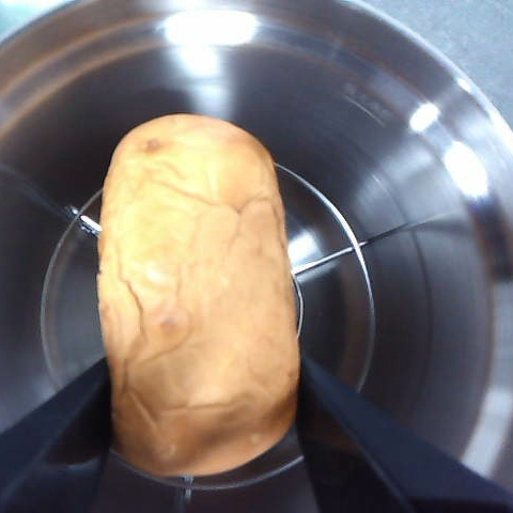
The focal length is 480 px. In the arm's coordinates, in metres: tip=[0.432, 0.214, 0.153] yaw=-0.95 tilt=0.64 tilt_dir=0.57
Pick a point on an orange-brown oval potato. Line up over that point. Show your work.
Orange-brown oval potato: at (198, 314)
Going straight down, the gripper lands at: (207, 370)
Gap right in the image ≈ -0.004 m
Gap up in the image ≈ 0.009 m
Image right, in the arm's axes = (cos(yaw), sin(yaw)) = (cos(-0.95), sin(-0.95)) = (0.582, -0.813)
Image up, in the arm's axes = (-sin(yaw), cos(yaw)) = (0.813, 0.582)
Move = gap right · image right + gap up · image up = -0.004 · (0.582, -0.813) + 0.009 · (0.813, 0.582) = (0.005, 0.008) m
New position = tip + move = (0.432, 0.214) + (0.005, 0.008) = (0.437, 0.222) m
Distance to move = √(0.005² + 0.008²) = 0.009 m
Lined up to begin with (within 0.02 m)? 0.009 < 0.02, so yes
